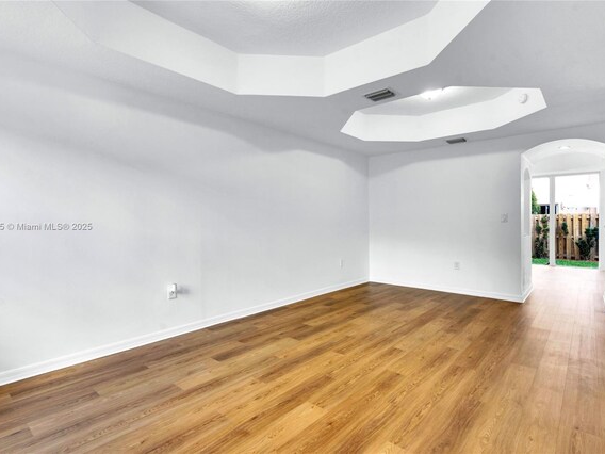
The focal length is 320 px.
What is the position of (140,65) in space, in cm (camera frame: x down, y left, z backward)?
(-126, 127, -248)

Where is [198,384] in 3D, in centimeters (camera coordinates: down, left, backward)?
(112, 74, -228)

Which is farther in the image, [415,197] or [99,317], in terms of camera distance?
[415,197]

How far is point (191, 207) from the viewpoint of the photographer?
11.0 feet

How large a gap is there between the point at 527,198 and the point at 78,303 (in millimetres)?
6088

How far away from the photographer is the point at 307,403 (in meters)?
2.03

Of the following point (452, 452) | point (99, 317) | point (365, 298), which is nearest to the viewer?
point (452, 452)

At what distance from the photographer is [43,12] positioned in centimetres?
191

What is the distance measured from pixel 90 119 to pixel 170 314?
1910 millimetres

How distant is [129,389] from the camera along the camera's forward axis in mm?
2201

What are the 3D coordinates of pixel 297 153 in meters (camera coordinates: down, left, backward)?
(-1.04, 0.07, -4.58)

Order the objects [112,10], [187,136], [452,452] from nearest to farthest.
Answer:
[452,452] → [112,10] → [187,136]

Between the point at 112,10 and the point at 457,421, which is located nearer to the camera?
the point at 457,421

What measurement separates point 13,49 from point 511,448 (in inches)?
157

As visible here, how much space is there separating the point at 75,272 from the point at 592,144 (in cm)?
623

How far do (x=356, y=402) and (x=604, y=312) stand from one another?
3.83 metres

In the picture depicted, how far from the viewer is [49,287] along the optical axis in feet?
8.05

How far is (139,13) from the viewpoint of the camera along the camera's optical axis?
234 centimetres

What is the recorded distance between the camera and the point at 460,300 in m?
4.64

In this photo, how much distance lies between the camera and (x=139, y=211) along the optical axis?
116 inches

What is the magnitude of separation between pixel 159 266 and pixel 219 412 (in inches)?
64.3

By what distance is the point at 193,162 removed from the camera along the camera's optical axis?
11.0 feet

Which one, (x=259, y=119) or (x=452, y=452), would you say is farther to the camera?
(x=259, y=119)
